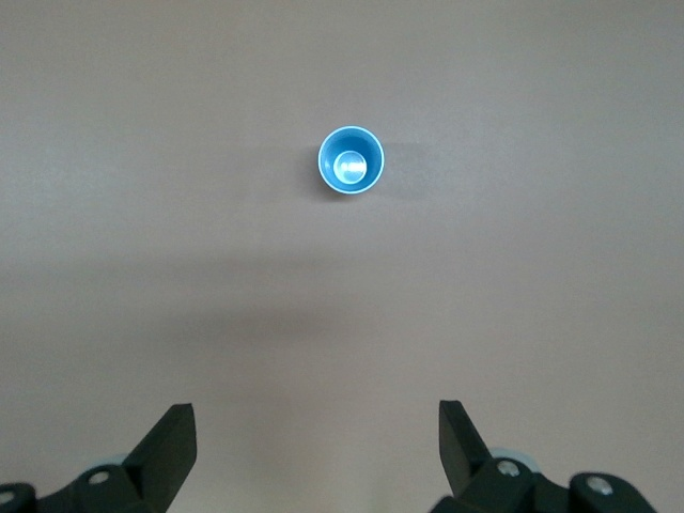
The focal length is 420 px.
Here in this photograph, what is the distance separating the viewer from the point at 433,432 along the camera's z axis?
2.105 ft

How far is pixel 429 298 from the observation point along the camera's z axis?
0.615 metres

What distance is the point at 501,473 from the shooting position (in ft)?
0.333

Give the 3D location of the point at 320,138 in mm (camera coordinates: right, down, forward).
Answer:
(-35, -171, 589)

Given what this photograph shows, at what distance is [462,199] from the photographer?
59.6 cm

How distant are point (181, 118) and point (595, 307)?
2.188 ft

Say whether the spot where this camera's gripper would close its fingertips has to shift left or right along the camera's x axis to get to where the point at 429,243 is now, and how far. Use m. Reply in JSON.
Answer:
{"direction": "right", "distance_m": 0.134}

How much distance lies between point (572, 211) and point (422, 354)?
0.992 feet

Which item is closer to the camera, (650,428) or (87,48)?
(87,48)

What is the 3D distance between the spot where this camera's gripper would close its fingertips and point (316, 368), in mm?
480

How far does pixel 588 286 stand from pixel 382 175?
0.348 meters

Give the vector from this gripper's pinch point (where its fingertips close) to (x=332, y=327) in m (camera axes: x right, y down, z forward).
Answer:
(-0.007, 0.044, 0.458)

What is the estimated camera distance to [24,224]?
609mm

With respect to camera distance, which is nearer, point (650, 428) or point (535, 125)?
point (535, 125)

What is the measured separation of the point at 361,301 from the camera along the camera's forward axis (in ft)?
2.024

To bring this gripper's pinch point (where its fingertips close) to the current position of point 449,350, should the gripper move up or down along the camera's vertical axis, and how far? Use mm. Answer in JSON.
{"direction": "down", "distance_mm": 79}

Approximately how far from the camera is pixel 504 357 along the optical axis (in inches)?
24.59

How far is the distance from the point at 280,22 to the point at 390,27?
152 millimetres

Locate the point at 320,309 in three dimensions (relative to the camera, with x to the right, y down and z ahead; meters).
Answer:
(-0.037, 0.076, 0.619)

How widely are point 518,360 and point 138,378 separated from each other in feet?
1.917

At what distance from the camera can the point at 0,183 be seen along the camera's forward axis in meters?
0.601

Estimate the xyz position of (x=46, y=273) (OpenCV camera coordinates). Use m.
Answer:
(-0.450, 0.022, 0.617)

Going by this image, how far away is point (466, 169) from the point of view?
0.591 meters

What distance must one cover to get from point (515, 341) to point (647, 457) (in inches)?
11.31
